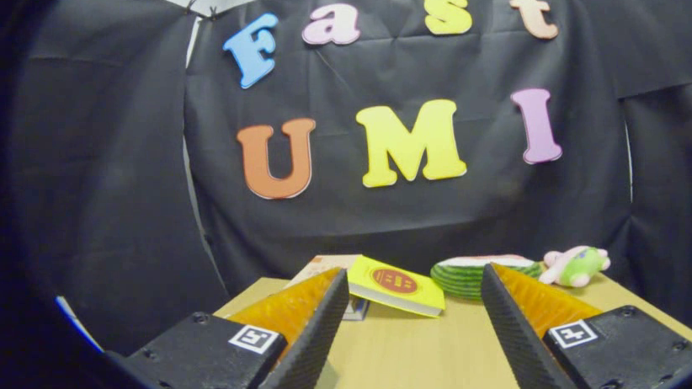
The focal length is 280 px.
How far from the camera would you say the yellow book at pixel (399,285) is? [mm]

It's roughly 683 millimeters from the lens.

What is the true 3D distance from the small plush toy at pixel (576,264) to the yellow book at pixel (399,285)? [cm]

It's about 46.2 centimeters.

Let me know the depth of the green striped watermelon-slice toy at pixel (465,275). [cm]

65.0 centimeters or so.

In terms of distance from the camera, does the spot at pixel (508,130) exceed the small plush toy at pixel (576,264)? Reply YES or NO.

YES

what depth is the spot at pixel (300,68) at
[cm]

Roughly 96.5 centimeters from the viewpoint.

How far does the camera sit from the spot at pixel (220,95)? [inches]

About 42.1 inches from the camera.

